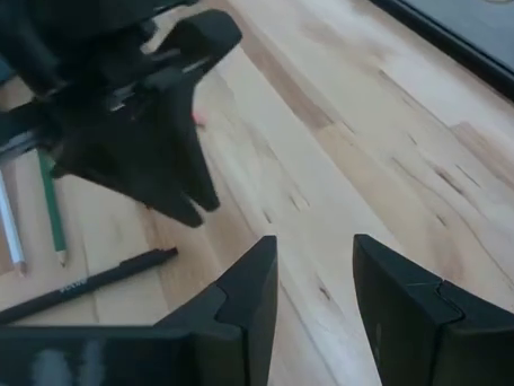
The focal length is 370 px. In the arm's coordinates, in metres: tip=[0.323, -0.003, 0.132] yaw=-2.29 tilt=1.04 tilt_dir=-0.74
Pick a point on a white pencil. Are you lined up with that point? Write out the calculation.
White pencil: pixel (5, 222)
Spot straight below the gripper: (290, 366)
Offset right in the picture ≈ -0.226 m
Offset up in the picture ≈ 0.101 m
Picture right, in the arm's axes = (cos(yaw), sin(yaw)) = (cos(-2.29), sin(-2.29)) = (-0.659, -0.752)
Picture up, in the arm's axes = (-sin(yaw), cos(yaw)) = (0.752, -0.659)
Move = offset right × picture right + offset up × picture up = -0.226 × (-0.659, -0.752) + 0.101 × (0.752, -0.659) = (0.225, 0.103) m
Goal = tip + move = (0.323, -0.003) + (0.225, 0.103) = (0.548, 0.100) m
Distance to move = √(0.225² + 0.103²) = 0.247 m
Lined up (within 0.02 m)? 0.247 ≥ 0.02, so no
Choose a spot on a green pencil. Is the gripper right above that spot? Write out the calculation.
Green pencil: pixel (50, 192)
Spot straight below the gripper: (290, 366)
Offset right in the picture ≈ -0.203 m
Offset up in the picture ≈ 0.133 m
Picture right, in the arm's axes = (cos(yaw), sin(yaw)) = (cos(-2.29), sin(-2.29)) = (-0.659, -0.752)
Picture up, in the arm's axes = (-sin(yaw), cos(yaw)) = (0.752, -0.659)
Move = offset right × picture right + offset up × picture up = -0.203 × (-0.659, -0.752) + 0.133 × (0.752, -0.659) = (0.234, 0.065) m
Goal = tip + move = (0.323, -0.003) + (0.234, 0.065) = (0.557, 0.062) m
Distance to move = √(0.234² + 0.065²) = 0.243 m
Lined up (within 0.02 m)? 0.243 ≥ 0.02, so no
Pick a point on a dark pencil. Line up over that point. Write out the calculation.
Dark pencil: pixel (152, 257)
Spot straight below the gripper: (290, 366)
Offset right in the picture ≈ -0.101 m
Offset up in the picture ≈ 0.071 m
Picture right, in the arm's axes = (cos(yaw), sin(yaw)) = (cos(-2.29), sin(-2.29)) = (-0.659, -0.752)
Picture up, in the arm's axes = (-sin(yaw), cos(yaw)) = (0.752, -0.659)
Move = offset right × picture right + offset up × picture up = -0.101 × (-0.659, -0.752) + 0.071 × (0.752, -0.659) = (0.120, 0.029) m
Goal = tip + move = (0.323, -0.003) + (0.120, 0.029) = (0.443, 0.026) m
Distance to move = √(0.120² + 0.029²) = 0.123 m
Already lined up (within 0.02 m)? 0.123 ≥ 0.02, so no
